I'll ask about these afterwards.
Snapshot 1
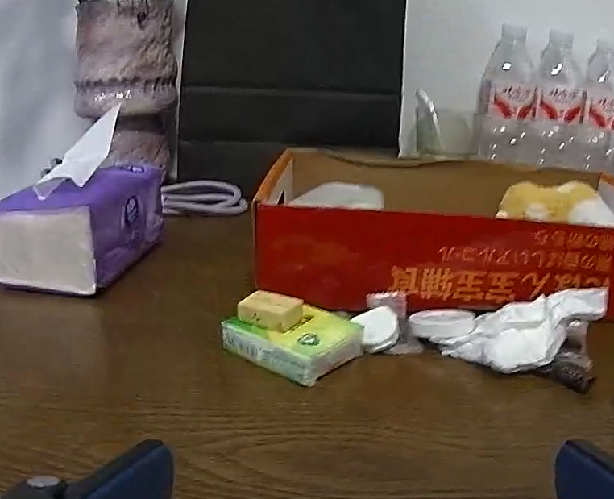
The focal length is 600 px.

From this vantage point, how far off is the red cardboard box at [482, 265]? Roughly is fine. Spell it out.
Three hundred seventy-six millimetres

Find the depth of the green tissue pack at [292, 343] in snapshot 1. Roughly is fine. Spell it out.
Three hundred fifteen millimetres

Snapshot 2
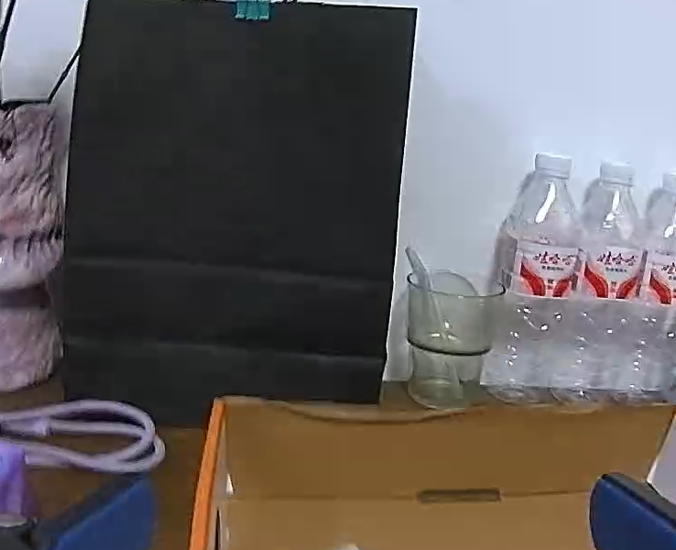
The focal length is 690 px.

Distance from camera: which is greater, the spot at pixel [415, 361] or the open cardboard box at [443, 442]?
The spot at pixel [415, 361]

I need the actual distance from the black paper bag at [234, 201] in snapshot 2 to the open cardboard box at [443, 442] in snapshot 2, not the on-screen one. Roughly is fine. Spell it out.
Two hundred twenty-four millimetres

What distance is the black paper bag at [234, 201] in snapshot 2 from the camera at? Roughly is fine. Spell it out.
Four hundred ninety-three millimetres

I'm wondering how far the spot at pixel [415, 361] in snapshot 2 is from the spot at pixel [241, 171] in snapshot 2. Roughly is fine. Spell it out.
Two hundred thirty millimetres

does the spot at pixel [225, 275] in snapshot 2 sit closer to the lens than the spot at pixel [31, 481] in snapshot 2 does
No

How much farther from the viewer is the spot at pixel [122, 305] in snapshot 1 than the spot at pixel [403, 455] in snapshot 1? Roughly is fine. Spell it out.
One hundred forty-five millimetres

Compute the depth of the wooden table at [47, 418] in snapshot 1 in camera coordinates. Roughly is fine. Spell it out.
Two hundred seventy-three millimetres

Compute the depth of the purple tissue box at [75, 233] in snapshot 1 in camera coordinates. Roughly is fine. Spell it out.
Three hundred ninety-five millimetres

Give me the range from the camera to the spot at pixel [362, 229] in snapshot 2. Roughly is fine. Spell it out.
Four hundred ninety-six millimetres

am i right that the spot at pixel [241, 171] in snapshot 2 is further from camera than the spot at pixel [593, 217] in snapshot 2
No

